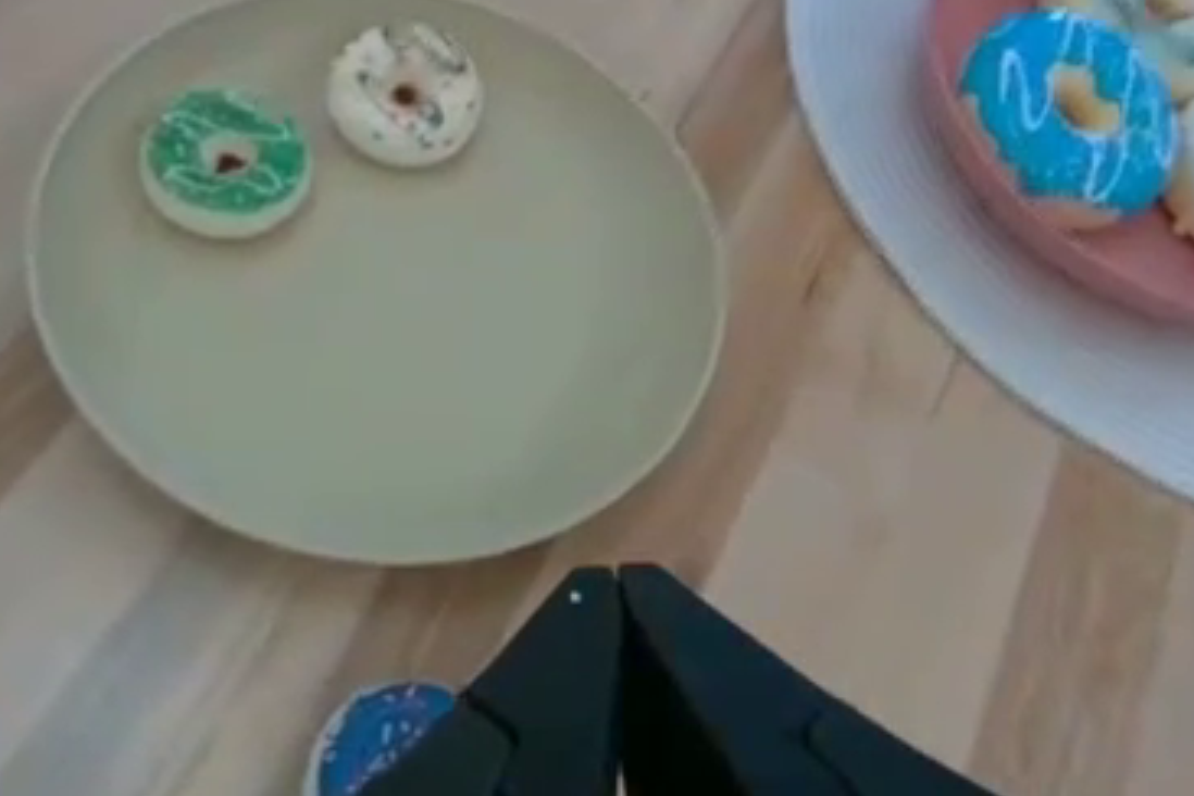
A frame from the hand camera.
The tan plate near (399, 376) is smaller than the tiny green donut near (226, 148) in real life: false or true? false
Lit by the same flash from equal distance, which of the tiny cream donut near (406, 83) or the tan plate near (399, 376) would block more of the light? the tan plate
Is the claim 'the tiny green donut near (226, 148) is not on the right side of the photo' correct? yes
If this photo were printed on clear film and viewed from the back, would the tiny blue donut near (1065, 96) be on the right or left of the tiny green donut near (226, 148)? left
